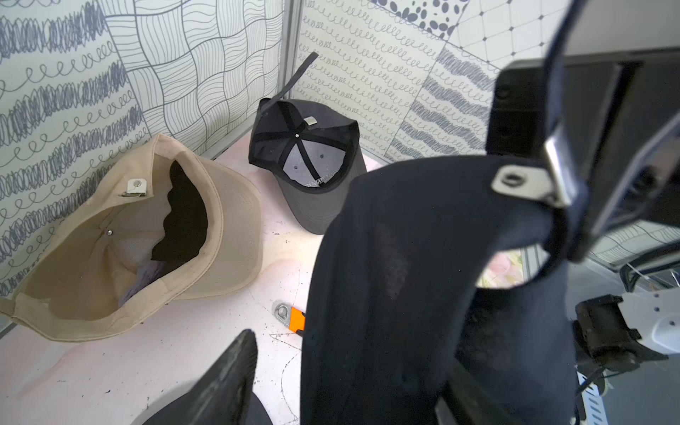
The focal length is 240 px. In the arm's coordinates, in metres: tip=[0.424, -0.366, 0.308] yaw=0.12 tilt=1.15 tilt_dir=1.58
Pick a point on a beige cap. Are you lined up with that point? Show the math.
Beige cap: pixel (67, 298)
Where the gripper would land if lowered vertically: (283, 389)
Offset right in the picture ≈ -0.242 m
Offset up in the picture ≈ 0.067 m
Picture right, in the arm's axes = (cos(yaw), sin(yaw)) = (cos(0.12), sin(0.12)) = (0.993, 0.120)
Picture up, in the arm's axes = (-sin(yaw), cos(yaw)) = (-0.120, 0.993)
Move = offset right × picture right + offset up × picture up = -0.242 × (0.993, 0.120) + 0.067 × (-0.120, 0.993) = (-0.248, 0.037) m
New position = tip + move = (0.424, -0.366) + (-0.248, 0.037) = (0.176, -0.329) m
Length of the move = √((-0.248)² + 0.037²) = 0.251 m
Lined up (within 0.02 m)? 0.251 ≥ 0.02, so no
